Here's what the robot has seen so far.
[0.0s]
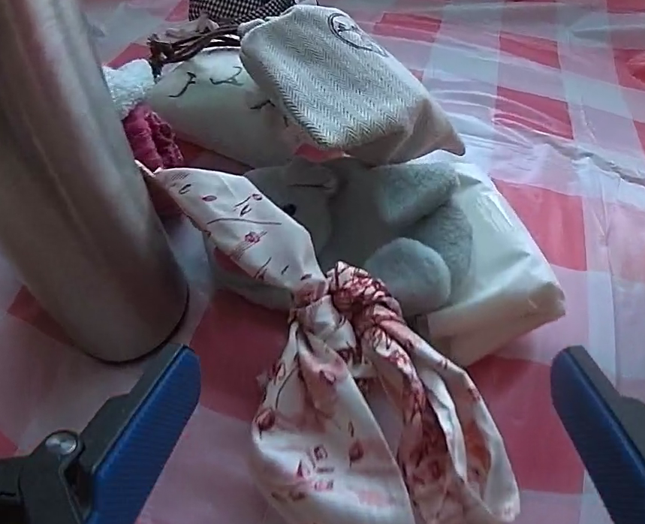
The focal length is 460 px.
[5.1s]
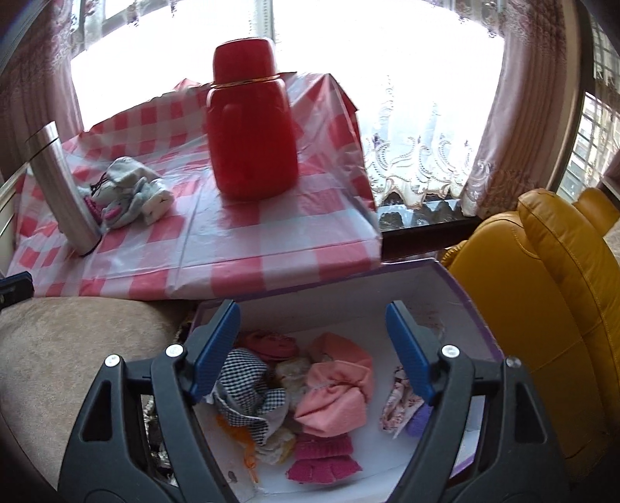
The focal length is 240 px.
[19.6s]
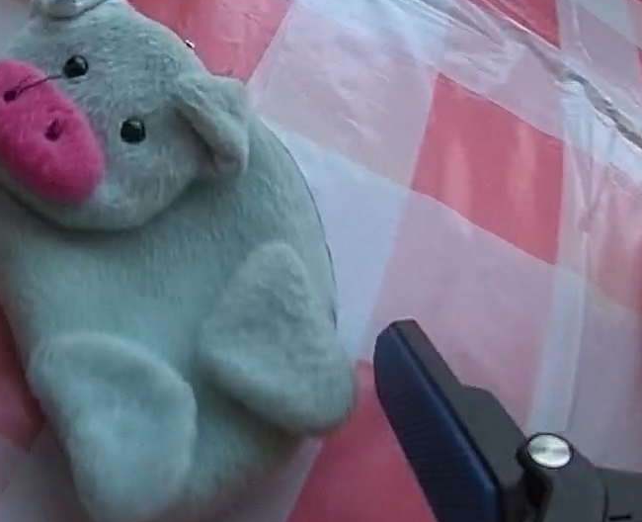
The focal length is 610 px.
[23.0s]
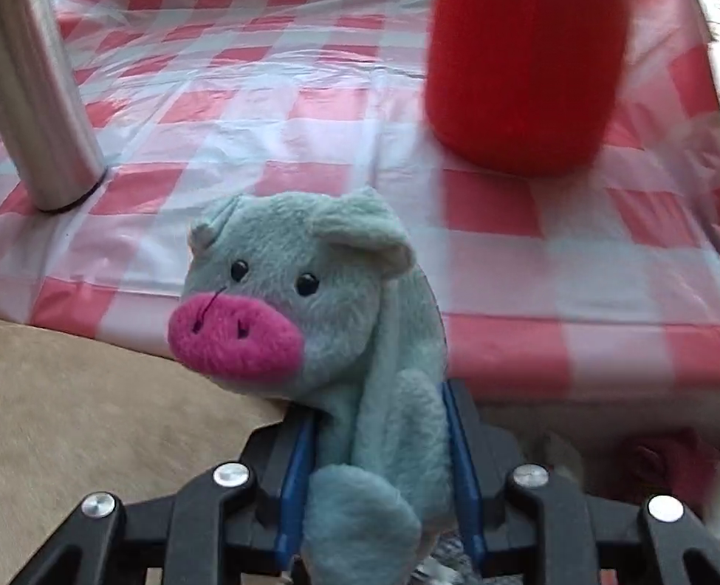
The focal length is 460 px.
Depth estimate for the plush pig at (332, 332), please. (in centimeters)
10.7
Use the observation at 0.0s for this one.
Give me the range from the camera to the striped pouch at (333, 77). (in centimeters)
18.0
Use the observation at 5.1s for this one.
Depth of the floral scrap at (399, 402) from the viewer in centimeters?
23.5
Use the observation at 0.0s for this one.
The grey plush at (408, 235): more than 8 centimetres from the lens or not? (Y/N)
Y
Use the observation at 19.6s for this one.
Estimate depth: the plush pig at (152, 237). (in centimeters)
13.0
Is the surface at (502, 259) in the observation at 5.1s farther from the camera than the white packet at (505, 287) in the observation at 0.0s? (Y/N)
Y
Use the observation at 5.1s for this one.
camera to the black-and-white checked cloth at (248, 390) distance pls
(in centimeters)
18.5
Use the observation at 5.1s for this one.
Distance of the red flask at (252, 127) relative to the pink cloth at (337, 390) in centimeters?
31.6
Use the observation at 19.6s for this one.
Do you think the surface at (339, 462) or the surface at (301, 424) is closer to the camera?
surface at (301, 424)
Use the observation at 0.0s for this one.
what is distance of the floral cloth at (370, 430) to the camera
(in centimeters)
12.3
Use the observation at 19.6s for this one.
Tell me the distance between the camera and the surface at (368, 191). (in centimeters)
17.2
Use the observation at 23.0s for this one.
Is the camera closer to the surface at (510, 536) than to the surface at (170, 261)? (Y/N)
Y
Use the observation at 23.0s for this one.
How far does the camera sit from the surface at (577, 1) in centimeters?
17.4
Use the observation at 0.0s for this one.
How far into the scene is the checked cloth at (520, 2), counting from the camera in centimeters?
37.9
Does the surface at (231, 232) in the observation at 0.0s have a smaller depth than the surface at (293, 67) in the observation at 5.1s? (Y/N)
Y
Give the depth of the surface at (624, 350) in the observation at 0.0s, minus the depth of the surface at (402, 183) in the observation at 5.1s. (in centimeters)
-83.1
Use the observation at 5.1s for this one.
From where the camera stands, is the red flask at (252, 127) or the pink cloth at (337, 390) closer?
pink cloth
